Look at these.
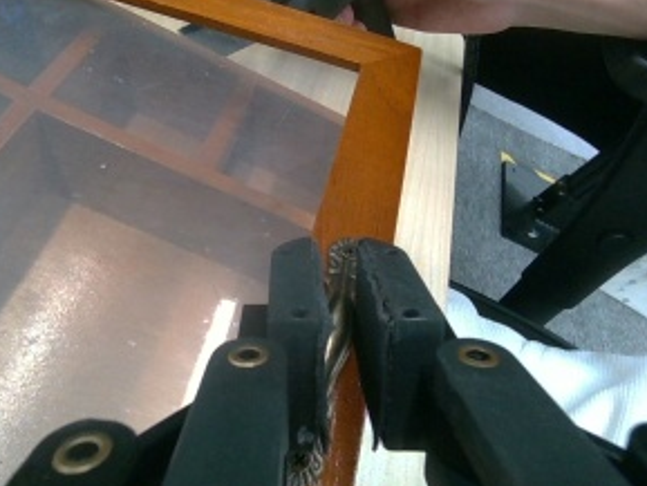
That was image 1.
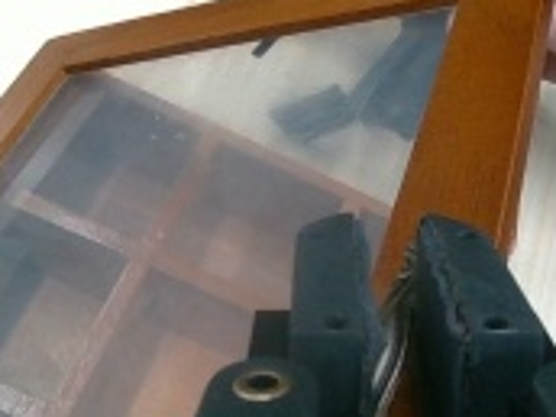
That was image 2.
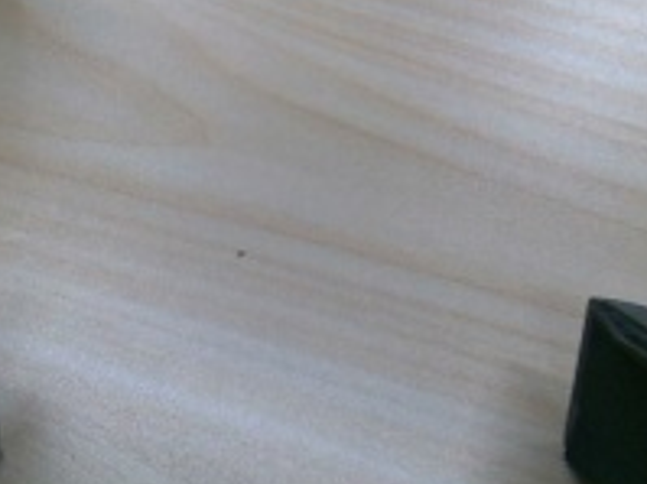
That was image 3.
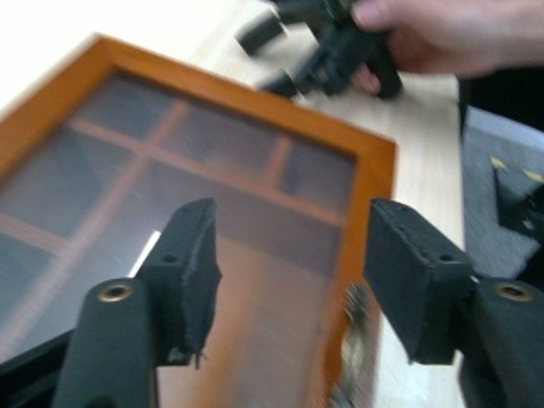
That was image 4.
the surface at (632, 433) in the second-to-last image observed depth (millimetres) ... 85
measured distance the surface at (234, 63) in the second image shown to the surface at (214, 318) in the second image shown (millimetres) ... 104
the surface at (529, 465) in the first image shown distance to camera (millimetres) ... 55
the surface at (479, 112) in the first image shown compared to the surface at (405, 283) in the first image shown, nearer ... surface at (405, 283) in the first image shown
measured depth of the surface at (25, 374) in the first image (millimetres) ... 132
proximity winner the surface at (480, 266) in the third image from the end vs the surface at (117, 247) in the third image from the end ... surface at (480, 266) in the third image from the end
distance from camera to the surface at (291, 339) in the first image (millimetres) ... 79
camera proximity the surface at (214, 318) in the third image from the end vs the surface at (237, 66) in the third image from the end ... surface at (214, 318) in the third image from the end
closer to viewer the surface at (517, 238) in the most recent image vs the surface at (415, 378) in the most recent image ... surface at (415, 378) in the most recent image
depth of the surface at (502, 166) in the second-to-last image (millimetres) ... 160
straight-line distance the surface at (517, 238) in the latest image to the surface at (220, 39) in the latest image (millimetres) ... 1389
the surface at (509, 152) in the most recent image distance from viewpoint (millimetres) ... 1665
